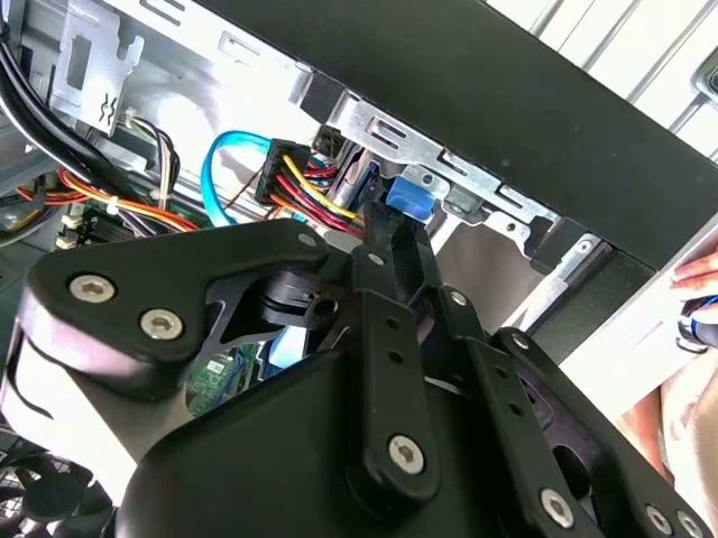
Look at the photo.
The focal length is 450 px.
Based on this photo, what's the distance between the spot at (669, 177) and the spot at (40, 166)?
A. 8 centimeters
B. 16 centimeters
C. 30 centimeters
C.
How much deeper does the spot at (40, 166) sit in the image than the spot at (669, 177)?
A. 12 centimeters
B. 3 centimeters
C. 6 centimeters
A.
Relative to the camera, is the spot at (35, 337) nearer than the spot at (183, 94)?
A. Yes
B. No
A.
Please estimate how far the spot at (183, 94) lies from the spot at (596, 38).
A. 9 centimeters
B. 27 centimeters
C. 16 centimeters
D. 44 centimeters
B.
